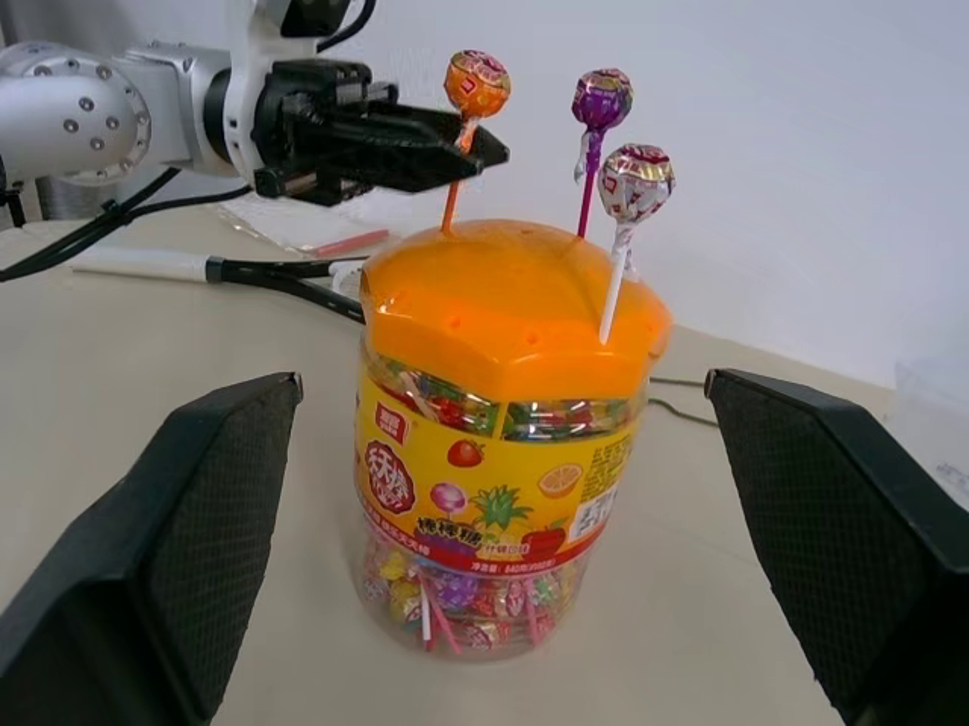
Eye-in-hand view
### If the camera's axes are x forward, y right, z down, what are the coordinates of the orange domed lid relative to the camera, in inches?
(8.8, 0.2, -0.7)

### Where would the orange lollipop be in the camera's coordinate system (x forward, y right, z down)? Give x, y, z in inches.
(9.5, 0.0, -4.4)

